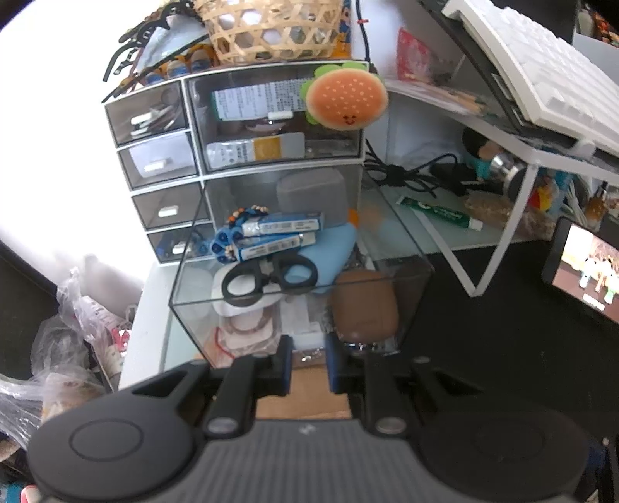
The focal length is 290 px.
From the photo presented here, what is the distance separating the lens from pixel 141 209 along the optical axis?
0.236m

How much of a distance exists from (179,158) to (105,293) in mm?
463

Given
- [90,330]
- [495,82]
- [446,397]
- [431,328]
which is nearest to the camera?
[446,397]

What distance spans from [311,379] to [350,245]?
11.0cm

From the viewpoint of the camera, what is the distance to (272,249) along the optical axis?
0.203 m

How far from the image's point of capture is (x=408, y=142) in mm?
387

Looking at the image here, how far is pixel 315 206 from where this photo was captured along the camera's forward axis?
22.0 centimetres

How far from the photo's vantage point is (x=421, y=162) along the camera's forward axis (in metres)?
0.411

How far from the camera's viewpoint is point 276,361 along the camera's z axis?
10.1cm

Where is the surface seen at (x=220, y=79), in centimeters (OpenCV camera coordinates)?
(-6.7, -14.9, 17.7)

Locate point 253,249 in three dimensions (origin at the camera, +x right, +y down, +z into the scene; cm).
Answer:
(-3.9, -1.6, 20.0)

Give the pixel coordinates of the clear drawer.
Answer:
(402, 252)

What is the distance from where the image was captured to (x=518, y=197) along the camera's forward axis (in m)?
0.159

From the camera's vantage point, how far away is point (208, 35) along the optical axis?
0.603 ft

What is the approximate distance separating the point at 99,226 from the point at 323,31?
1.541 feet

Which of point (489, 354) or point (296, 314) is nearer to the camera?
point (296, 314)

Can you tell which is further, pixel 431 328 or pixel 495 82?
pixel 431 328

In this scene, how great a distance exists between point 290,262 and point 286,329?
60 mm
